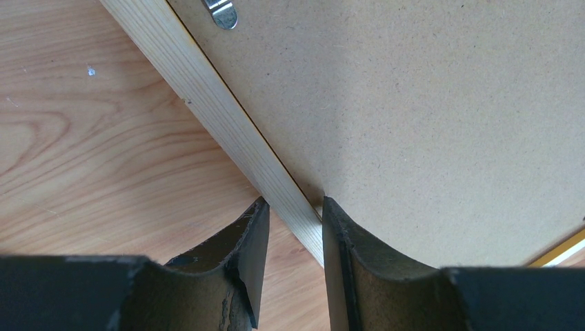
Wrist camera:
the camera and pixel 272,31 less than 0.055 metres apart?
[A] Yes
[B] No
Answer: B
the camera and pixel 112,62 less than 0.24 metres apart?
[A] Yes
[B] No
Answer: A
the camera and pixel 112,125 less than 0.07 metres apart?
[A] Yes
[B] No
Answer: B
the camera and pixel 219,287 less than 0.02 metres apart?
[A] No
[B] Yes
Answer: A
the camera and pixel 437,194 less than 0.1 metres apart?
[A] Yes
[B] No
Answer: B
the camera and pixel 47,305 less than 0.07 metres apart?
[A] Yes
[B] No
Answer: A
